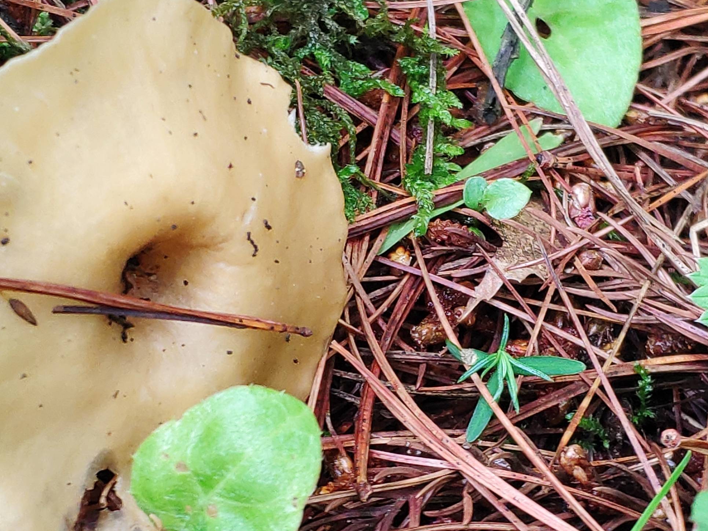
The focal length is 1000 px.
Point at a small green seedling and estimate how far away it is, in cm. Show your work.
Pixel: (506, 374)
Edge pixels: (457, 380), (577, 359)
Apparent span = sqrt((577 - 457)^2 + (380 - 359)^2) = 122 px
True span ≈ 2.1 cm
Distance from the camera = focal length * true span / apparent span = 1000 * 2.1 / 122 = 17.2 cm
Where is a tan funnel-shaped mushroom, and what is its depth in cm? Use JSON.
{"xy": [116, 220], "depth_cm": 14.4}
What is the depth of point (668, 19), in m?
0.216
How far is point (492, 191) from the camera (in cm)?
18.9
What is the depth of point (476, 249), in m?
0.189
